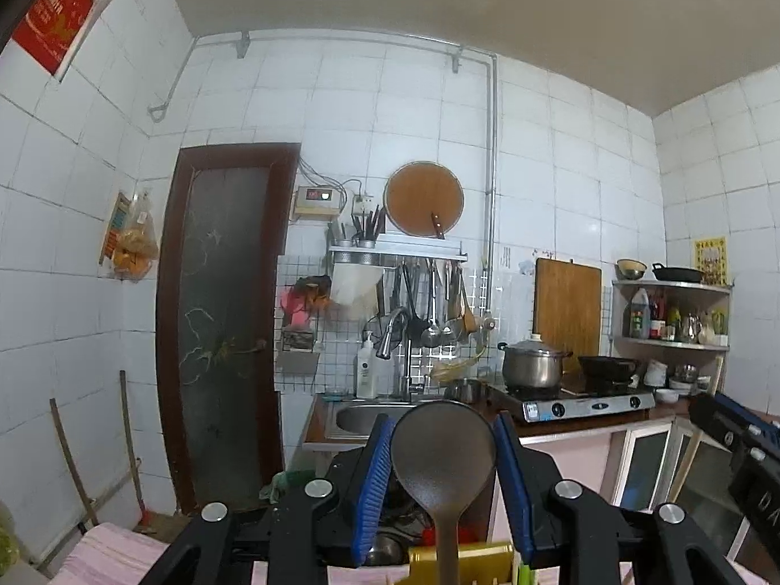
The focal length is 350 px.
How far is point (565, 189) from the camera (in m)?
1.722
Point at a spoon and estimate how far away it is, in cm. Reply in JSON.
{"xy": [443, 448], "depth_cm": 10.8}
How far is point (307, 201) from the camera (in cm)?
135.6
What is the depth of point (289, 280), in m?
1.386
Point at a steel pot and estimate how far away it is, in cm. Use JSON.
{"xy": [532, 363], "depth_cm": 128.2}
